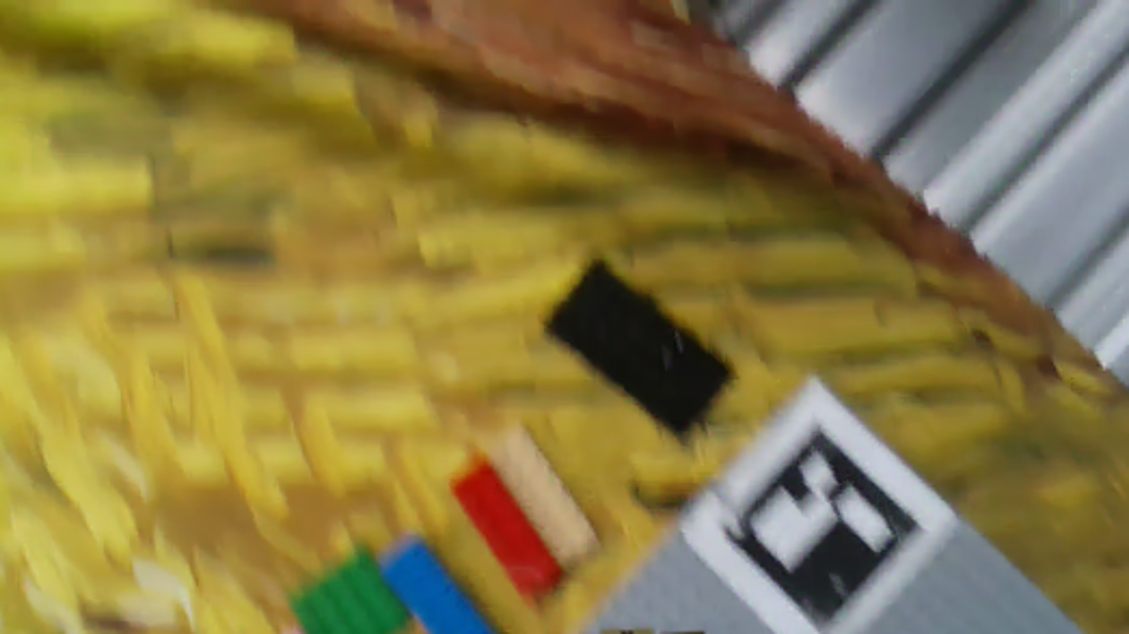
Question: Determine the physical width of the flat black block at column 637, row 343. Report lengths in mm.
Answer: About 30 mm.

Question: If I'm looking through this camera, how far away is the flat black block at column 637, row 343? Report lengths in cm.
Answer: Roughly 33.8 cm from the viewpoint.

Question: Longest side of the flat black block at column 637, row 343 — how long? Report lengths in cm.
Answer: Best guess, 6.3 cm.

